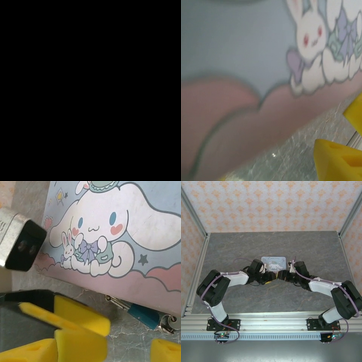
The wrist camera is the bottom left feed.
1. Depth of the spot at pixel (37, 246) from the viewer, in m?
0.17 m.
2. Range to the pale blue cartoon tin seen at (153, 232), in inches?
4 in.
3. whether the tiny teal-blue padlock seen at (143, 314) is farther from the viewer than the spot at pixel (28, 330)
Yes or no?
Yes.
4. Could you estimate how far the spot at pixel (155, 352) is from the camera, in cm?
8 cm.
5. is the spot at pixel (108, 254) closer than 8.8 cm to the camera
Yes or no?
No.
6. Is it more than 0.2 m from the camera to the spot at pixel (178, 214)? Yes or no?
No.
